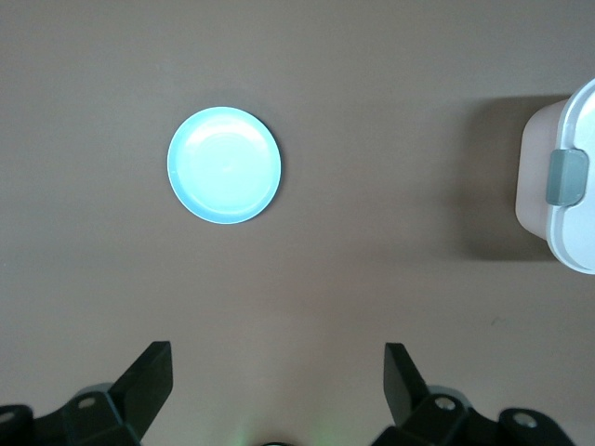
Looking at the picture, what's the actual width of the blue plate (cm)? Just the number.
18.3
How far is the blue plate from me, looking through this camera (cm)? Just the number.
58.7
